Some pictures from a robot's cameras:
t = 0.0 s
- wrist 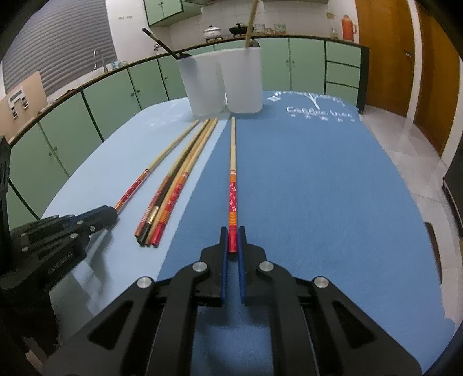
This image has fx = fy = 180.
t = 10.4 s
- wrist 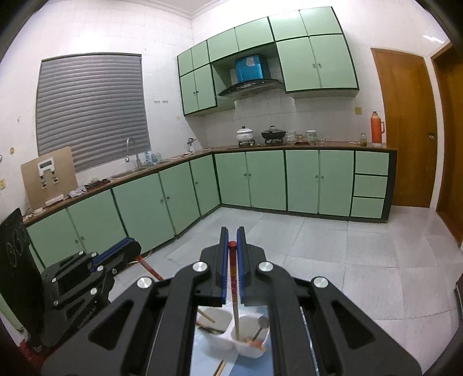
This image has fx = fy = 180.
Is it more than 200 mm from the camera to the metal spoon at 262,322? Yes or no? Yes
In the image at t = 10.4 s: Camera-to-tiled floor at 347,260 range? Roughly 1076 mm.
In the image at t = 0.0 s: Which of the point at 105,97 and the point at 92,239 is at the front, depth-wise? The point at 92,239 is closest.
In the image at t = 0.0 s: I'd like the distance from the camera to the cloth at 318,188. The camera is 155 mm from the cloth at 318,188.
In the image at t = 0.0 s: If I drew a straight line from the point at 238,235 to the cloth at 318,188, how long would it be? That's roughly 94 mm.
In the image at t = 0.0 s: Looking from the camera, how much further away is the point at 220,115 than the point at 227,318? That's about 220 mm.
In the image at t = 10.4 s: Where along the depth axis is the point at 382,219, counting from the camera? Approximately 1319 mm.
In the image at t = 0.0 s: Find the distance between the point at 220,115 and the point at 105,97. They're about 1419 mm apart.
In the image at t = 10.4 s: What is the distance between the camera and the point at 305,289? Estimated at 67 mm.
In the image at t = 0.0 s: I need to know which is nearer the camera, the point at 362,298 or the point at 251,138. It's the point at 362,298.
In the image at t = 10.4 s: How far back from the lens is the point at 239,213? 2211 mm, roughly.
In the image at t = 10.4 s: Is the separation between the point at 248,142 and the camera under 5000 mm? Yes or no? Yes
